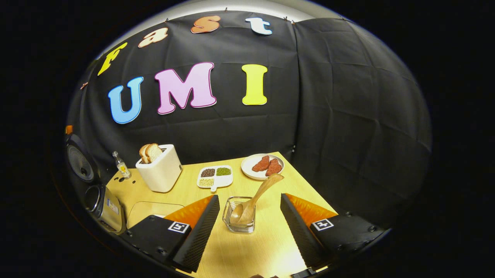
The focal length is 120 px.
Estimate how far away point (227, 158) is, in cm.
79.9
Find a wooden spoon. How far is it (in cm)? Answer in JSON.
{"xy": [263, 189], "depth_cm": 25.8}
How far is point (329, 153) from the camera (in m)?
0.729
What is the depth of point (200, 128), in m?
0.680
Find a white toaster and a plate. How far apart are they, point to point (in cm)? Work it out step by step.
White toaster: at (160, 170), depth ≈ 37.8 cm
Plate: at (249, 170), depth ≈ 55.4 cm
Offset across the image ≈ 34.2 cm
Depth offset = 55.4 − 37.8 = 17.6 cm
Straight-line distance = √(offset across the image² + depth offset²) = √(34.2² + 17.6²) = 38.5 cm
